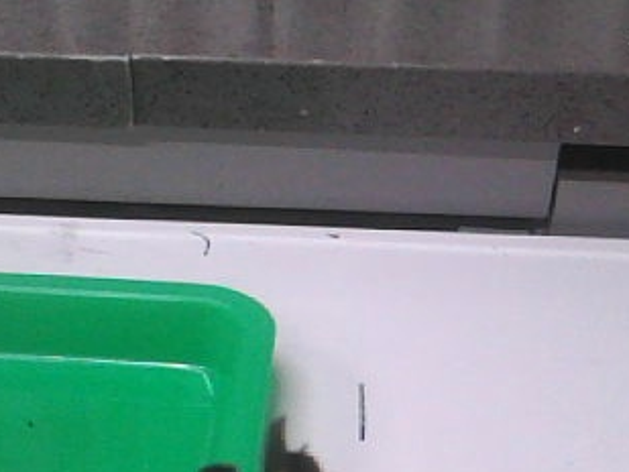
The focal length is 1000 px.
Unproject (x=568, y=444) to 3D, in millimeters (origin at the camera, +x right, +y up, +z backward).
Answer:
(98, -81, -394)

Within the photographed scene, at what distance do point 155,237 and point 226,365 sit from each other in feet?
0.480

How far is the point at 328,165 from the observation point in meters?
0.546

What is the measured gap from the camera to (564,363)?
44.6 centimetres

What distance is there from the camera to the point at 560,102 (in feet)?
1.669

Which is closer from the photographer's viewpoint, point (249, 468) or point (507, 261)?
point (249, 468)

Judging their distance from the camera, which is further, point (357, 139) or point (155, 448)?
point (357, 139)

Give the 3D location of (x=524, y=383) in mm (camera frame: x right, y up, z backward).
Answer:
(88, -62, -430)

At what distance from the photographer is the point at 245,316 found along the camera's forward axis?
412mm

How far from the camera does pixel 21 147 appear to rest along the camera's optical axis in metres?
0.543

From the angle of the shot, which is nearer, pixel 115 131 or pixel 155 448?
pixel 155 448

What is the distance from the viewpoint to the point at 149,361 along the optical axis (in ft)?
1.391

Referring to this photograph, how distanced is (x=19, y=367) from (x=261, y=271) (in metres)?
0.137

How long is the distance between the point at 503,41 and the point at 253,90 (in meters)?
0.137

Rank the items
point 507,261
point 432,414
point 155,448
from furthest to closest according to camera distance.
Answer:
point 507,261, point 432,414, point 155,448

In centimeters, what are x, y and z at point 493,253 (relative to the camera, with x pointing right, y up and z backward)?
(9.3, -0.9, -53.4)

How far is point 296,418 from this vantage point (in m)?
0.400

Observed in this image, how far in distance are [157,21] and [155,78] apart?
0.066 meters

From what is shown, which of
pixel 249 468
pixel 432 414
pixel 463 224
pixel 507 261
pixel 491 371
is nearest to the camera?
pixel 249 468

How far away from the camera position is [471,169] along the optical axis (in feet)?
1.788

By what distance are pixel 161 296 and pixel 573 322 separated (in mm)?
193

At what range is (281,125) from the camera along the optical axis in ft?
1.697

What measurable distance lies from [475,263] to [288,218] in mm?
109
